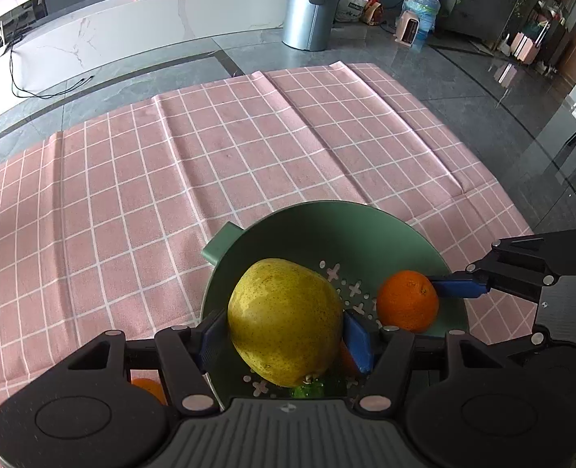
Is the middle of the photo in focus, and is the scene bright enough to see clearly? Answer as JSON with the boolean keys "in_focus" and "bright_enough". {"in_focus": true, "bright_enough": true}
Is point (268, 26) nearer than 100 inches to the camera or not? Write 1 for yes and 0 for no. 1
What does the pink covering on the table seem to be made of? Woven fabric
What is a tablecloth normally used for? It is used to cover and protect a table or make it look nicer.
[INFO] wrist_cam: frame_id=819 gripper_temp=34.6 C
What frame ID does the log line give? The log line gives a frame ID of 819.
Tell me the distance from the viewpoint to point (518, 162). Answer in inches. 47 inches
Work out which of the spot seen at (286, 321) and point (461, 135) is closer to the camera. The spot seen at (286, 321)
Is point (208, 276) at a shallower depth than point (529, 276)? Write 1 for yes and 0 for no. 0
